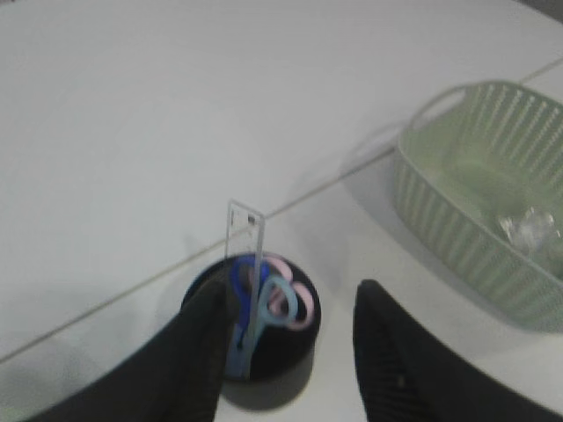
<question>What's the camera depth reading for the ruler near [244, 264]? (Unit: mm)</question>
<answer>259</answer>
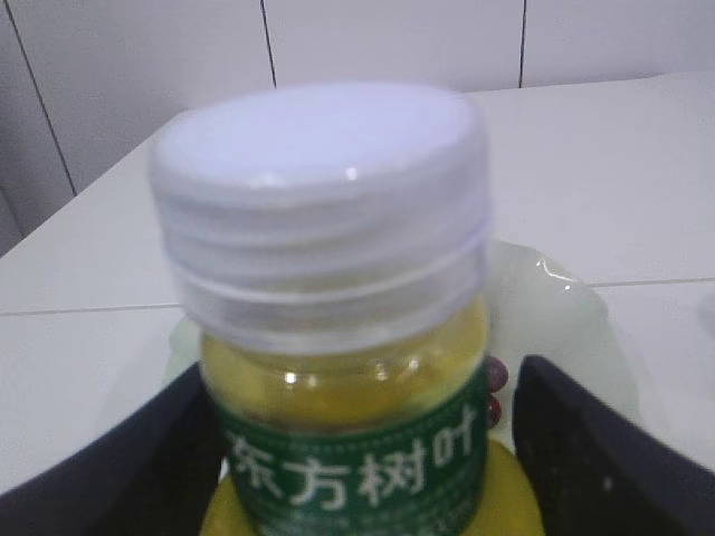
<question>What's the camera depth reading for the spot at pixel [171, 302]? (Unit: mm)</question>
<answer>422</answer>
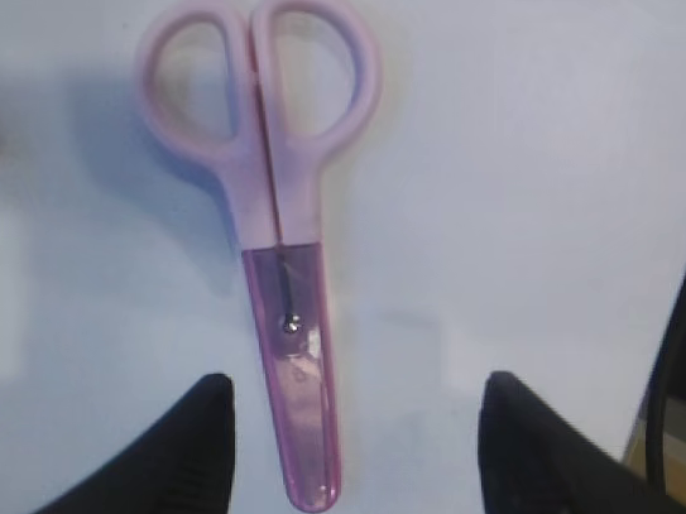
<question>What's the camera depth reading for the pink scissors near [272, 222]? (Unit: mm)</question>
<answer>144</answer>
